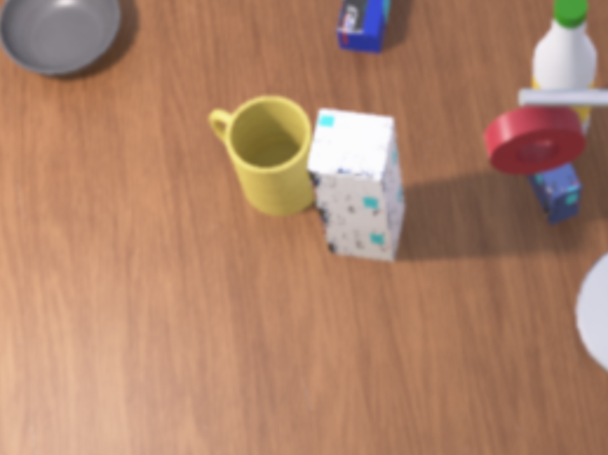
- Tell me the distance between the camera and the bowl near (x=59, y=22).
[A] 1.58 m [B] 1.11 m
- [A] 1.58 m
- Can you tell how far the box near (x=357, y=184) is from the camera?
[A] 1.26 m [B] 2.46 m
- [A] 1.26 m
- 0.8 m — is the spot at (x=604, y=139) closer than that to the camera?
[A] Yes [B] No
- [B] No
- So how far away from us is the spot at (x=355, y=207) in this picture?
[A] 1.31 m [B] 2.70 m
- [A] 1.31 m
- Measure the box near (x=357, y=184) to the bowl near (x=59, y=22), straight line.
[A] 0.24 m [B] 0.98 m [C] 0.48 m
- [C] 0.48 m
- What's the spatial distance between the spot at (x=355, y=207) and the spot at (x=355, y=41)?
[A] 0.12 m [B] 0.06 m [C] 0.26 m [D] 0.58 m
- [C] 0.26 m
